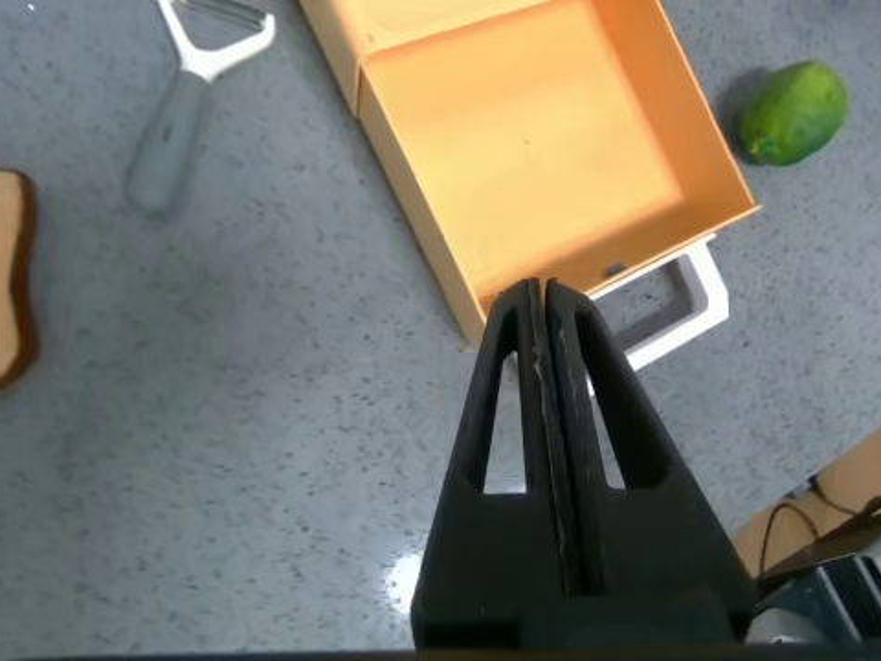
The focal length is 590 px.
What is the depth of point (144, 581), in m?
0.31
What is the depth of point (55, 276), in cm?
32.1
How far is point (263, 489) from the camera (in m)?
0.33
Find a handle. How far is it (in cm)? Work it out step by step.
Location: (158, 171)
Opposite edges: (143, 210), (197, 76)
Size in pixels = √((197 − 143)² + (210 − 76)²) = 144 px
Actual size ≈ 8.5 cm
Depth = focal length × actual size ÷ size in pixels = 590 × 8.5 ÷ 144 = 34.8 cm
